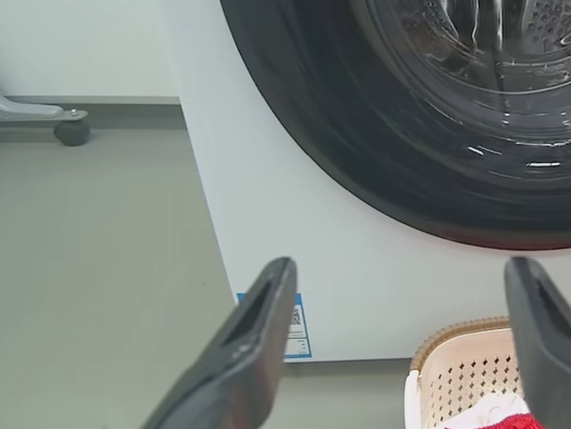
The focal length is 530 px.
depth of the spot at column 406, row 76 (cm): 43.3
lens-to-spot at column 191, row 237 distance (cm): 95.5
far object the spot at column 264, row 21 vs the spot at column 230, row 198: spot at column 230, row 198
sensor-to-spot at column 490, row 18 distance (cm): 43.5
